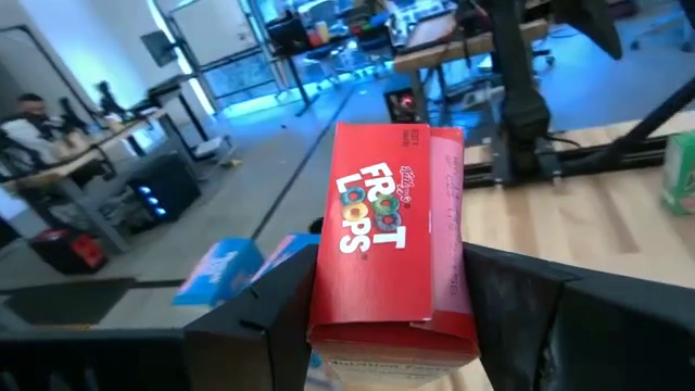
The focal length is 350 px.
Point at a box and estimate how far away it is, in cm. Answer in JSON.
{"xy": [388, 250], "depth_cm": 9.2}
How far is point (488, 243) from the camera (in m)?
0.619
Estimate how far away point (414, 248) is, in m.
0.091
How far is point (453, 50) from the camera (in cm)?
186.1
